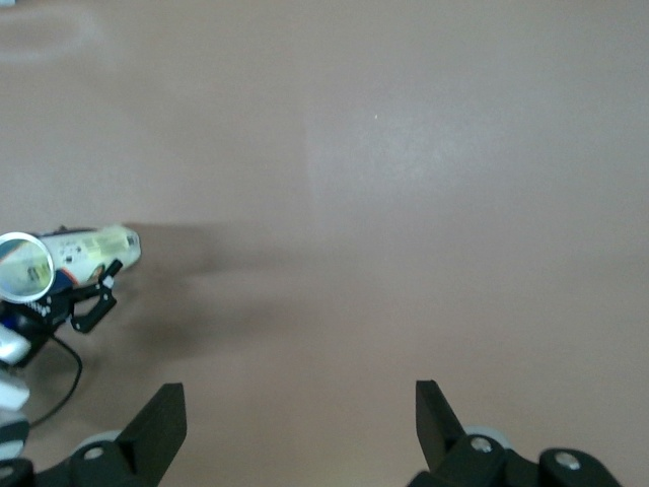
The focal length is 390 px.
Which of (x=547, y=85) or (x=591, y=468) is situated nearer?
(x=591, y=468)

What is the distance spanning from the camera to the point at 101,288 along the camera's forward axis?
0.507 meters

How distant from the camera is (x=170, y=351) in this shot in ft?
2.127

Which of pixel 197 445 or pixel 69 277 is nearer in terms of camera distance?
pixel 69 277

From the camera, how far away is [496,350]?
637 mm

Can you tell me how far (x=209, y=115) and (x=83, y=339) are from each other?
0.425 metres

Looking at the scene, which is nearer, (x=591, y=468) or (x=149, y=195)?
(x=591, y=468)

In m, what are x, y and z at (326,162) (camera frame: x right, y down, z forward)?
(-0.001, -0.127, 0.606)

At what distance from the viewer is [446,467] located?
9.5 centimetres

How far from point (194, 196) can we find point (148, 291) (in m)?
0.174

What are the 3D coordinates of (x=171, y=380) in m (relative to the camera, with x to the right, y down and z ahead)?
(-0.260, 0.228, 0.655)

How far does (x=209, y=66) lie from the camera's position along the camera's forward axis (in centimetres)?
59.1

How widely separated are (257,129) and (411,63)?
253 millimetres

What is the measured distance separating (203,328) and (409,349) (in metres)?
0.339

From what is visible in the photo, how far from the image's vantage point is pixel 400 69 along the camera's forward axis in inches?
23.10

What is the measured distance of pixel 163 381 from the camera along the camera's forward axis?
0.655 metres

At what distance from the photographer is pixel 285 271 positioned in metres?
0.628
